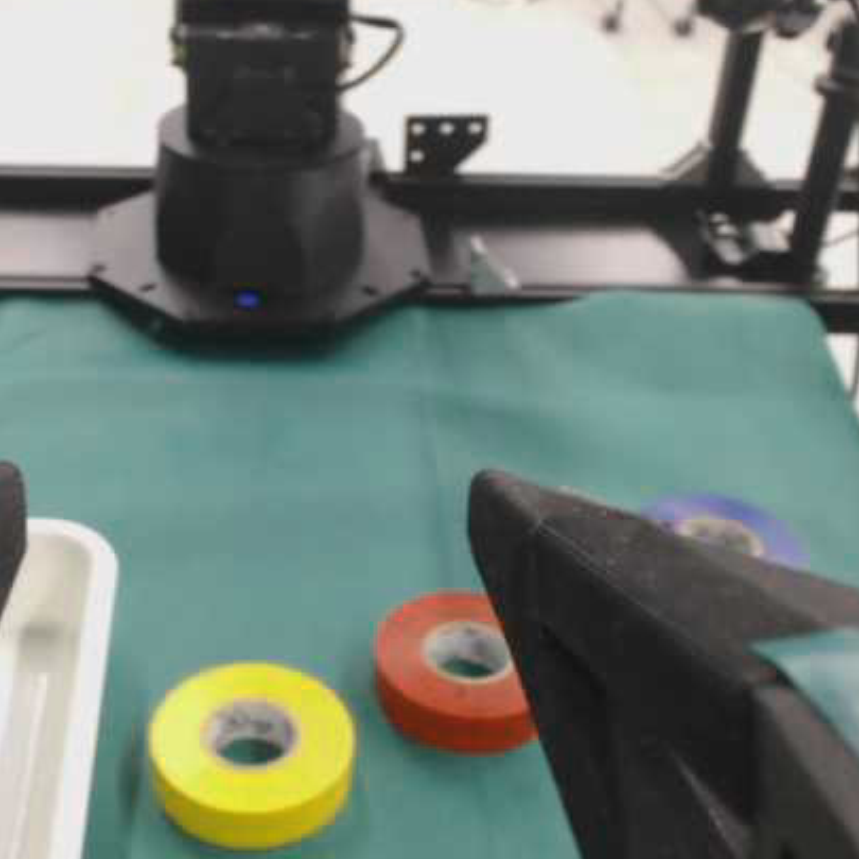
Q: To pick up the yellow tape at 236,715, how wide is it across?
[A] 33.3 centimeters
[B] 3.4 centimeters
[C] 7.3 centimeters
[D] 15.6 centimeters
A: [C] 7.3 centimeters
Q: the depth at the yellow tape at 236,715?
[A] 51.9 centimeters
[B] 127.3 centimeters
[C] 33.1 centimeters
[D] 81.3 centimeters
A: [A] 51.9 centimeters
